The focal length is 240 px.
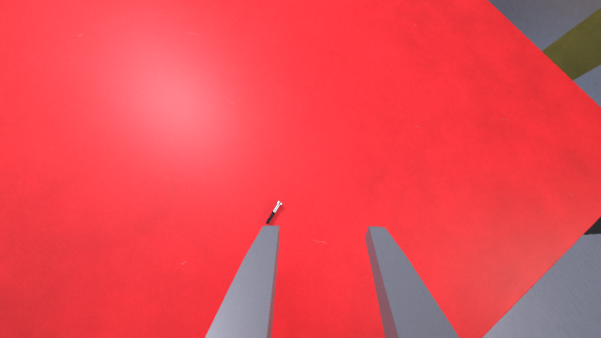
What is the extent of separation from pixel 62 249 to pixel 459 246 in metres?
0.310

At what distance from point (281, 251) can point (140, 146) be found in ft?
0.483

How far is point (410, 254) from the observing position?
197 millimetres

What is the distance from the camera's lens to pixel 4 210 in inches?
6.84

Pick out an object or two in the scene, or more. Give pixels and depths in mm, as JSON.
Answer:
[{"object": "bolt", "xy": [274, 211], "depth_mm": 192}]

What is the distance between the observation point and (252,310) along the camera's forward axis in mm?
80

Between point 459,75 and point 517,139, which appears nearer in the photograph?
point 517,139

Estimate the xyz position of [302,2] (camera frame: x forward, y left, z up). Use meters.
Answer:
(0.280, -0.003, 0.197)

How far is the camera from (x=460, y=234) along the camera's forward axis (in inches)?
8.19

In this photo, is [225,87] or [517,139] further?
[517,139]

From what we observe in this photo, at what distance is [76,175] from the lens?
0.188m

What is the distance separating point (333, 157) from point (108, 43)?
9.63 inches

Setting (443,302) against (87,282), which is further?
(443,302)

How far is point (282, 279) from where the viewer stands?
0.180m

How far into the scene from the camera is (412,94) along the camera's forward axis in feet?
0.831

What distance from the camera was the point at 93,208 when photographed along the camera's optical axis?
181mm

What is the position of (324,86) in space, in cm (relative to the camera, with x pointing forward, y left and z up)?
(24.3, -2.5, 8.4)

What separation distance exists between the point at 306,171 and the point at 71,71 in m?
0.233
